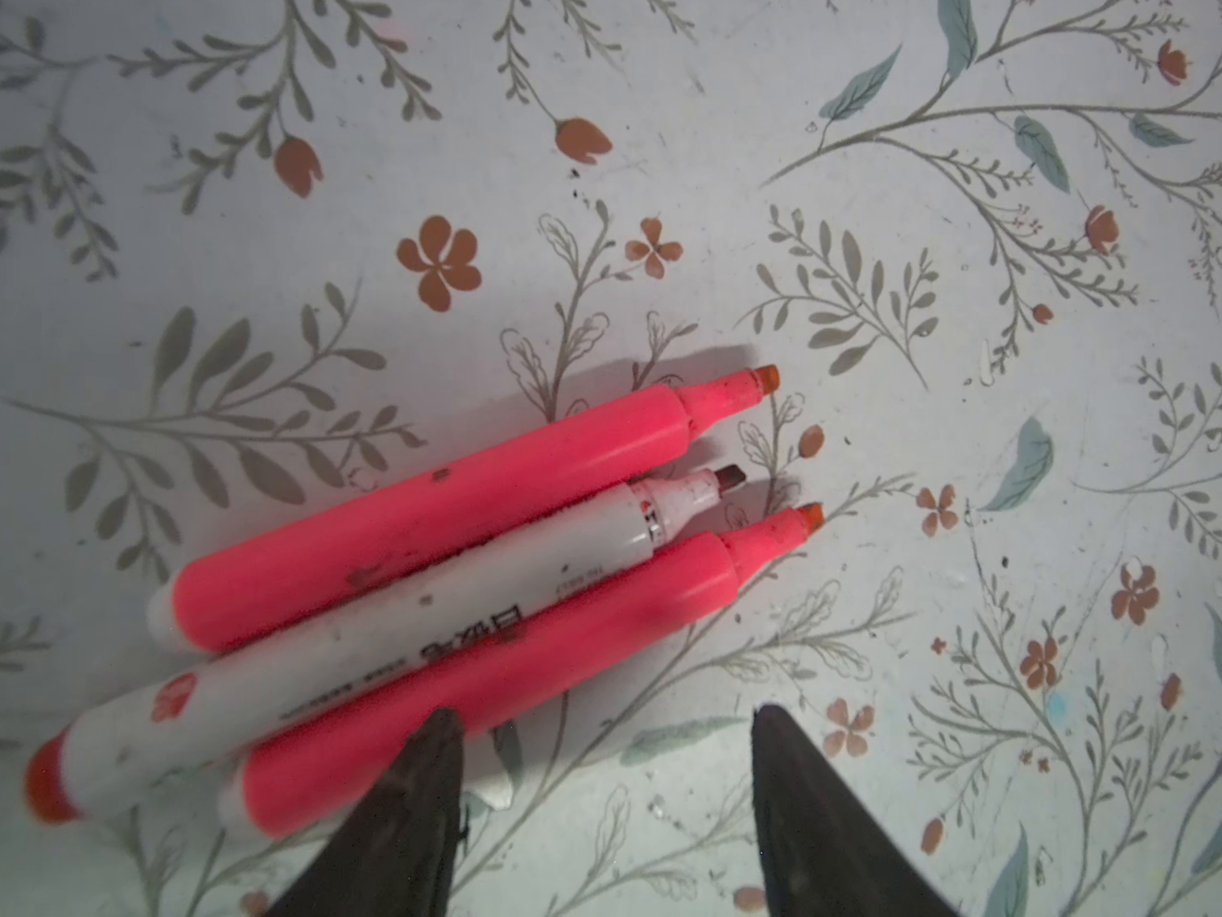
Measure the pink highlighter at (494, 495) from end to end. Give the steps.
Actual span ~ 12.1 cm
Edges: (150, 628), (776, 387)
Span in pixels = sqrt((776 - 150)**2 + (628 - 387)**2) = 671 px
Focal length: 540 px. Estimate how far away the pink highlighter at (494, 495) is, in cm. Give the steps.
Distance from the camera = focal length * actual span / span in pixels = 540 * 12.1 / 671 = 9.7 cm
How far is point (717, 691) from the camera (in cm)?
12.3
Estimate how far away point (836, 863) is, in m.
0.06
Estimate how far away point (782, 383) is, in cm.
12.7
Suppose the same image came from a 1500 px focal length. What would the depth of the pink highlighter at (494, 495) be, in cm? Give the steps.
Distance from the camera = focal length * actual span / span in pixels = 1500 * 12.1 / 671 = 27.0 cm
